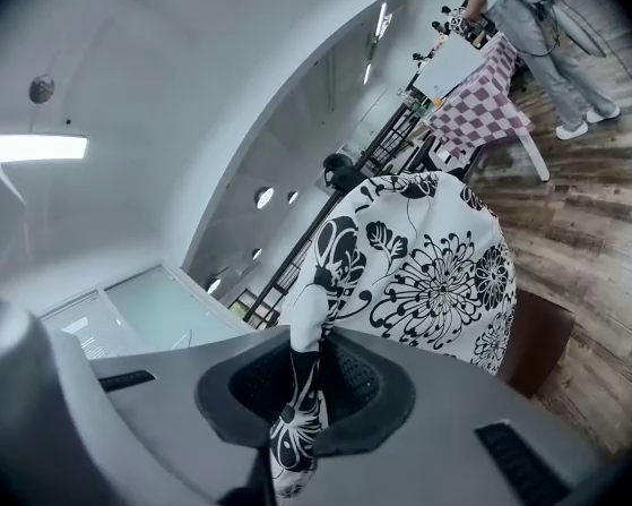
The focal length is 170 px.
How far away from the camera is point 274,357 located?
0.075 meters

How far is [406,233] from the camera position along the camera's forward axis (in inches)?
4.99

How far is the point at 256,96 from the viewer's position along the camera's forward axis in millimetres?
1440

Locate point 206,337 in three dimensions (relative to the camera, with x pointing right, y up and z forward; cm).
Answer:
(-126.9, -101.2, 168.9)

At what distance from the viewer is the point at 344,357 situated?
0.260 feet

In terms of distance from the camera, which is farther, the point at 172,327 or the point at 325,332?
the point at 172,327

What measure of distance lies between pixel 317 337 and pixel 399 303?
0.269 feet

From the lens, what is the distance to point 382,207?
120mm

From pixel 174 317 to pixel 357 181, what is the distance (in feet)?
7.605

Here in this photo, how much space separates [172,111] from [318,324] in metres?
3.036

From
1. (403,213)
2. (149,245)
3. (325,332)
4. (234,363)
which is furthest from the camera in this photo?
(149,245)

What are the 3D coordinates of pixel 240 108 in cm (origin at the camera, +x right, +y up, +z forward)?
(-87.3, 167.9, 149.9)

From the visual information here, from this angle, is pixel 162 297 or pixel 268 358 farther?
pixel 162 297

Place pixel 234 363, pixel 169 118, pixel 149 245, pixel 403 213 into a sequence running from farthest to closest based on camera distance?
pixel 149 245
pixel 169 118
pixel 403 213
pixel 234 363

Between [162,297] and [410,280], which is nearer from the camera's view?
[410,280]

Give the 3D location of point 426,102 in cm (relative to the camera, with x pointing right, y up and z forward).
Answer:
(96.3, 125.9, 100.7)

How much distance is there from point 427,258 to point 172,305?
248.5 centimetres

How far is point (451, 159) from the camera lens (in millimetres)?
1460

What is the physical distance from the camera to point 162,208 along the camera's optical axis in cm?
197.8

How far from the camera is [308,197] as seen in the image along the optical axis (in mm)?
6033

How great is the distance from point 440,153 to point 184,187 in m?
3.136

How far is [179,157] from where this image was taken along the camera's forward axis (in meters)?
1.724

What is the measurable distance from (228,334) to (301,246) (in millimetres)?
1448
